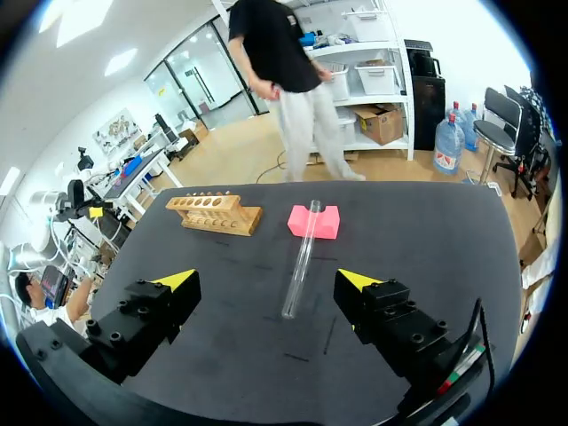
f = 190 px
### The spot at (383, 128) and the test tube at (302, 257): which one is nearer to the camera?
the test tube at (302, 257)

### Which lies at a shorter distance from the camera: the spot at (252, 148) or the spot at (262, 180)?
Should be the spot at (262, 180).

### In three-dimensional space, how far apart are the test tube at (302, 257) and the spot at (383, 128), in feet?
That's roughly 4.6 ft.

### If you stretched a string from the spot at (252, 148) straight to the spot at (242, 127), how long would it be, in feet?
~3.6 ft

### How far off is the spot at (187, 327) from whoever took this picture, in feet?
The camera is 0.9 ft from the spot at (187, 327).

### how far apart the spot at (227, 282) and the spot at (187, 327)
Answer in feet.
approx 0.4 ft

### Which one is closer to the lens, the spot at (119, 190) or the spot at (242, 127), in this image?
The closer one is the spot at (119, 190).

